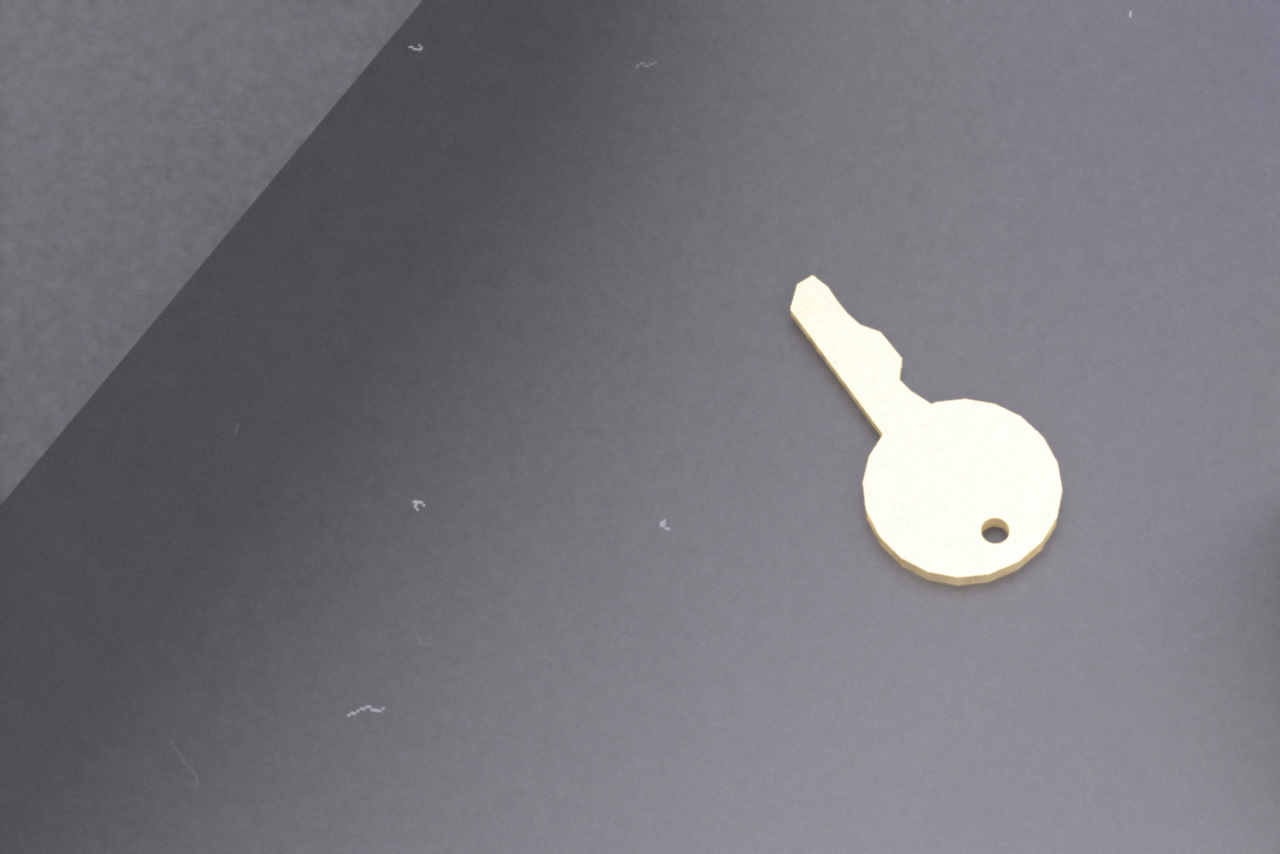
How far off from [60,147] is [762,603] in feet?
0.38

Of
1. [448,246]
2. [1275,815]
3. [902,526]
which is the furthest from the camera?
[448,246]

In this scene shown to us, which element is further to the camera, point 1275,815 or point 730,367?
point 730,367

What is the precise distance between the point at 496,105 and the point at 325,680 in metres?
0.10

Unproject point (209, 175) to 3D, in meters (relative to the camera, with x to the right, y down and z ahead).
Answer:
(-0.065, -0.038, 0.325)

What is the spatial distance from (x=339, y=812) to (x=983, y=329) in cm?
11.4

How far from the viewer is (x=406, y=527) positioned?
12.15 inches

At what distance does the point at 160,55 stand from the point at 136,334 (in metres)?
0.05

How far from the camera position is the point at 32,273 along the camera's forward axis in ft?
0.98

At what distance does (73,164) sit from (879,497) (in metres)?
0.12

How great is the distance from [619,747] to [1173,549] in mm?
80

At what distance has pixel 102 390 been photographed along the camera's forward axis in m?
0.33

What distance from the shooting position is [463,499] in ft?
1.01

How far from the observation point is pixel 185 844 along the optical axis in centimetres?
29.1

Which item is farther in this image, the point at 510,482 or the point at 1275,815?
the point at 510,482

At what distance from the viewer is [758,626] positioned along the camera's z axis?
29.5 centimetres

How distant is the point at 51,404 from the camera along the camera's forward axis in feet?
1.04

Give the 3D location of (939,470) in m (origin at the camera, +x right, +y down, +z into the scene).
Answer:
(0.042, 0.006, 0.298)

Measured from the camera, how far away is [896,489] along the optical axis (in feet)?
0.98

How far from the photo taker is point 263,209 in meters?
0.34

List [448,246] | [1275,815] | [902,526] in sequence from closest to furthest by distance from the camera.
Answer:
[1275,815], [902,526], [448,246]

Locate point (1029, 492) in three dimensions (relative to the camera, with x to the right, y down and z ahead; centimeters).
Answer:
(5.3, 0.9, 29.5)
